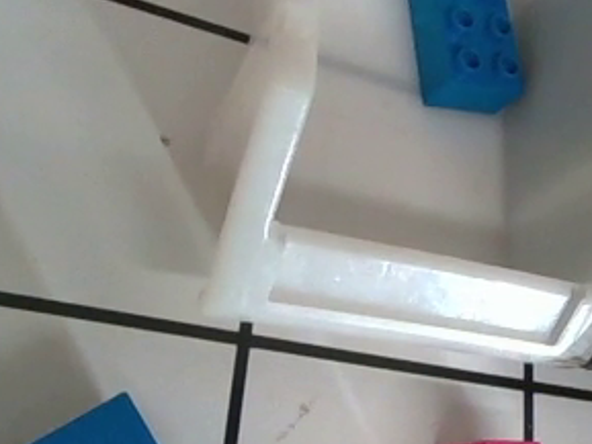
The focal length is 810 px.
the blue brick near (461, 15) range from camera	28.2 centimeters
distance between the spot at (371, 228) and the blue brick near (461, 15)	8.4 centimeters
Euclidean distance the spot at (89, 3) to the spot at (355, 262)	12.0 centimeters
viewer distance to the spot at (369, 91)	28.3 centimeters
closer to viewer the spot at (355, 262) vs the spot at (173, 127)	the spot at (355, 262)
camera range to the spot at (152, 158)	25.0 centimeters
the spot at (89, 3) depth (from camera)	26.0 centimeters
camera range to the spot at (97, 217)	23.8 centimeters
